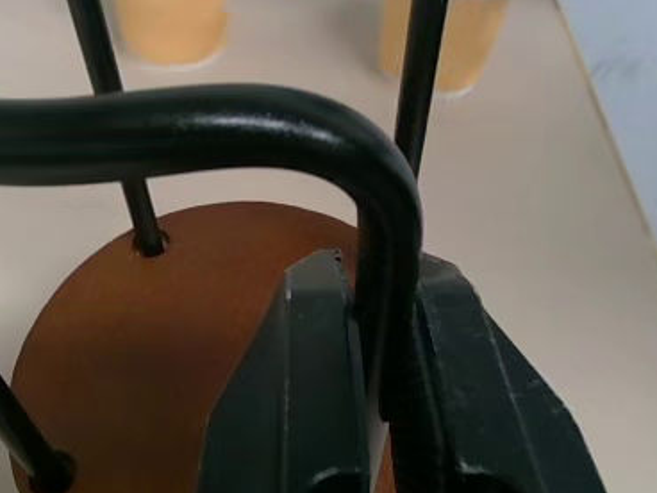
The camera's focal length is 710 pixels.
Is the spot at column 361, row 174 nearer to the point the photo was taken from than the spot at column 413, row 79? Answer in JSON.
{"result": true}
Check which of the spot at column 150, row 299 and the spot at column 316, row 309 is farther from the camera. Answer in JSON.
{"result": "spot at column 150, row 299"}
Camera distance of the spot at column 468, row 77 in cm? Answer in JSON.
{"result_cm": 39.2}
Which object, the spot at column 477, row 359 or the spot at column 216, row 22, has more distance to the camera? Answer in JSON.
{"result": "spot at column 216, row 22"}
